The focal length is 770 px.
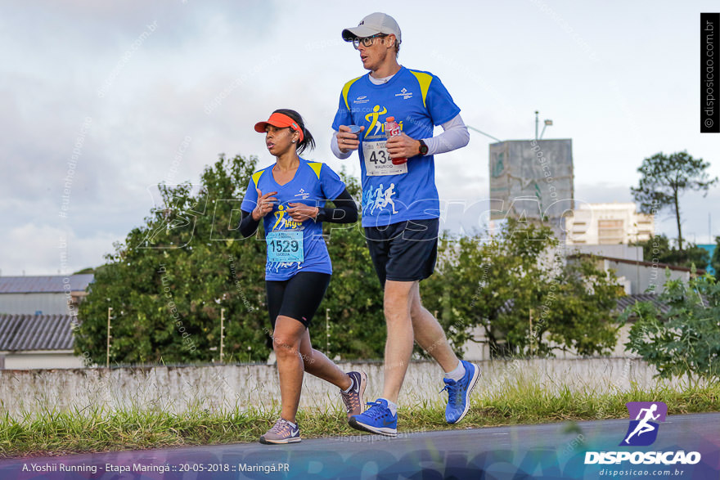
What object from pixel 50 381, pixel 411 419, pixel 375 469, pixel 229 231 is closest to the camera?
pixel 375 469

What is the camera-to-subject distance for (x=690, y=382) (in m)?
6.96

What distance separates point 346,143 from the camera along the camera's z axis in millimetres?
4234

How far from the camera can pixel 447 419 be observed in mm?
4797

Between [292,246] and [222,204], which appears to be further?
[222,204]

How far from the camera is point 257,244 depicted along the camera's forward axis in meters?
26.5

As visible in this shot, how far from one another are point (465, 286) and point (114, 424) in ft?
76.4

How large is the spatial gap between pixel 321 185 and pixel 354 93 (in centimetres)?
64

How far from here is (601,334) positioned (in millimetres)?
27688

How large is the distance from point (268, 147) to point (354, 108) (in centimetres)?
64

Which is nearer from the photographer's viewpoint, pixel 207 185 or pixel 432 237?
pixel 432 237

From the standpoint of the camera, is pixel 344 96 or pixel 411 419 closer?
pixel 344 96

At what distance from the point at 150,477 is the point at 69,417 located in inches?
68.6

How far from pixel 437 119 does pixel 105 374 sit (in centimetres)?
937

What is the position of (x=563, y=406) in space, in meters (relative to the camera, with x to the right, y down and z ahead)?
(1.55, 1.27, 5.87)

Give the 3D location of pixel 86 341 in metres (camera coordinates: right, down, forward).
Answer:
(-10.88, 4.03, 30.56)

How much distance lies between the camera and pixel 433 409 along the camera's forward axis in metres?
5.66

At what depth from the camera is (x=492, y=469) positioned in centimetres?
349

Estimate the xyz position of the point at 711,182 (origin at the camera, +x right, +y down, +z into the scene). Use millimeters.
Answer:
(24621, -4013, 53844)

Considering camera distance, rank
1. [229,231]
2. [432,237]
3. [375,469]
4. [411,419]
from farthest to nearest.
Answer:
[229,231]
[411,419]
[432,237]
[375,469]

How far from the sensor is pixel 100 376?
40.2 feet

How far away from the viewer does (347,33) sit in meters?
4.36

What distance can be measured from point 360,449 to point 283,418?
77cm
